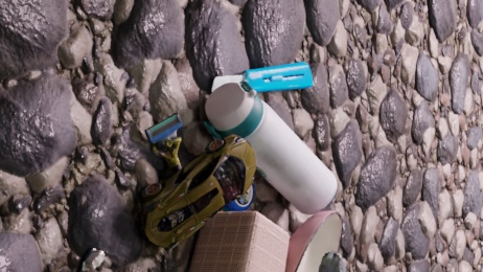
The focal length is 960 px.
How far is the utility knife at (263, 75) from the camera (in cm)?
117.3
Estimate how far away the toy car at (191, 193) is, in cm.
103.9
